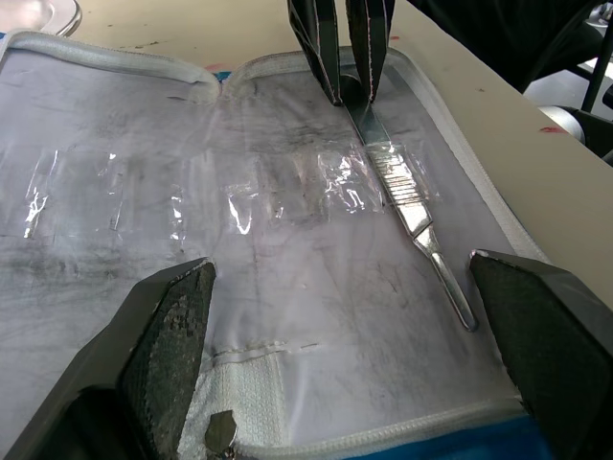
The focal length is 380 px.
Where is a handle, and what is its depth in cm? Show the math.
Location: (454, 291)
Edge pixels: (433, 252), (473, 329)
Size in the image = sqrt((473 - 433)^2 + (329 - 252)^2) = 87 px
Real size ≈ 2.3 cm
Distance from the camera = focal length * real size / size in the image = 380 * 2.3 / 87 = 10.0 cm
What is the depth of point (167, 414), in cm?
6.6
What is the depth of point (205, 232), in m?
0.11
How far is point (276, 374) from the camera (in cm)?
8.7
